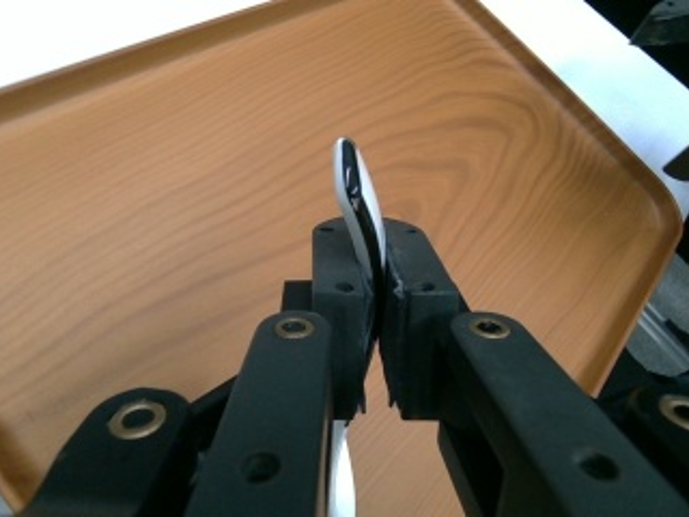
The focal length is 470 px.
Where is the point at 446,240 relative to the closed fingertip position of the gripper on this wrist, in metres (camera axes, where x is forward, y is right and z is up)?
(0.133, 0.046, 0.012)

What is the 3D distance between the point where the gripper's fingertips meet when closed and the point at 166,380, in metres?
0.099

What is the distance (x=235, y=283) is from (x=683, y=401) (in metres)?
0.157

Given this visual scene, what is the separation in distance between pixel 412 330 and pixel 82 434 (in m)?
0.053

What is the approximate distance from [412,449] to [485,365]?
13.9cm

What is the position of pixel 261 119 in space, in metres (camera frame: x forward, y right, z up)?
(0.231, -0.041, 0.069)

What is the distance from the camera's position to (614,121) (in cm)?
36.3

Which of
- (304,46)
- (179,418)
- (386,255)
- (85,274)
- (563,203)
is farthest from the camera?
(563,203)

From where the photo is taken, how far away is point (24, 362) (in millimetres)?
151

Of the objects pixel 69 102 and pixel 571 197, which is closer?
pixel 69 102

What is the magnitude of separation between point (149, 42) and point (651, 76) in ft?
1.393

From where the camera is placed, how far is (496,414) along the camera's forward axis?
60 millimetres

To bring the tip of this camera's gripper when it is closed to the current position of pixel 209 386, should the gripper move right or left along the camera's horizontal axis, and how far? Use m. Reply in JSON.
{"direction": "left", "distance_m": 0.057}

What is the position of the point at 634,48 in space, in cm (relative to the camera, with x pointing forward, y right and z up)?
(43.3, 26.7, 19.4)

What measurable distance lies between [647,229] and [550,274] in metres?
0.108

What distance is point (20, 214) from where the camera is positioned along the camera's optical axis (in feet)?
0.558

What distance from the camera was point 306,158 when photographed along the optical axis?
0.232 metres

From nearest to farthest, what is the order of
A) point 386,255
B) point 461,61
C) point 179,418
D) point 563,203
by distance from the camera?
point 179,418 < point 386,255 < point 563,203 < point 461,61

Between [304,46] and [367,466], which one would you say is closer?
[367,466]

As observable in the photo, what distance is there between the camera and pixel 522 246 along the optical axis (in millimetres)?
264

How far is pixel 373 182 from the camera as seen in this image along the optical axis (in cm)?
24.2

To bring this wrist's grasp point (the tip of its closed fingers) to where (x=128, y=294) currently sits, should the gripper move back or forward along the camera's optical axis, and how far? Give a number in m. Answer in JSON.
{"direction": "forward", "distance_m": 0.061}

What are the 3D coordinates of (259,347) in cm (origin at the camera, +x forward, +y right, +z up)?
(7.1, -1.3, -1.4)

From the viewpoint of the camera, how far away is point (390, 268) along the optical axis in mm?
94

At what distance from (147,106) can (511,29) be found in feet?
0.952

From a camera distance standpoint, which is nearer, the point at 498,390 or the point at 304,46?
the point at 498,390

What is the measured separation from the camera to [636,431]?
0.197 feet
